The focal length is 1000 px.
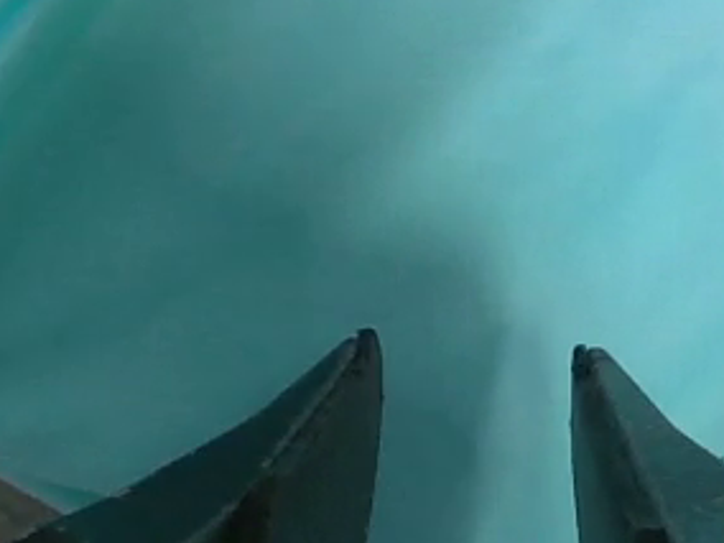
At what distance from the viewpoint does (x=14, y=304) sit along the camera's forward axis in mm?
143

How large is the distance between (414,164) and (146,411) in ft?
0.188

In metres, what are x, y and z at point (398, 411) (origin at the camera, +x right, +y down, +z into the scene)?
(0.007, 0.023, 0.169)

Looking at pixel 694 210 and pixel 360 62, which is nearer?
pixel 360 62

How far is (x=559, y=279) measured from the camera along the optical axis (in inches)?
7.06

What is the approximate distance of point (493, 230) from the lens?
0.173m

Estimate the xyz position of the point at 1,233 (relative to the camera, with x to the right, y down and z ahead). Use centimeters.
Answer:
(-4.8, -0.5, 14.1)

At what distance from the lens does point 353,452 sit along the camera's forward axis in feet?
0.411

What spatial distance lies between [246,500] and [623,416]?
1.69 inches

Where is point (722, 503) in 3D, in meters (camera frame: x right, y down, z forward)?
(0.031, 0.020, 0.083)

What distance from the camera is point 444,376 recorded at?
0.172 metres

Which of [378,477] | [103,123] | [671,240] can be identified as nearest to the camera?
[103,123]

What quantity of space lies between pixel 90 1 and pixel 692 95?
11.3 centimetres

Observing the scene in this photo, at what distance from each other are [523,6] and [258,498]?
4.51 inches

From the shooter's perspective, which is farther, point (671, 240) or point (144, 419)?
point (671, 240)

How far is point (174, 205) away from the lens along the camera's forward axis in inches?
6.02

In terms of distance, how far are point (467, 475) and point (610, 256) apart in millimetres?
49

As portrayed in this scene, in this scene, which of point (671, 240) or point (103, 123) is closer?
point (103, 123)

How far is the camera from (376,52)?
0.164 m

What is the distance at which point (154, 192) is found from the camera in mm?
152

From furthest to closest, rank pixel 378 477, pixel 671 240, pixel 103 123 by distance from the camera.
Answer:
1. pixel 671 240
2. pixel 378 477
3. pixel 103 123

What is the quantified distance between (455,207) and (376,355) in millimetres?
37

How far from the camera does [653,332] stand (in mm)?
188
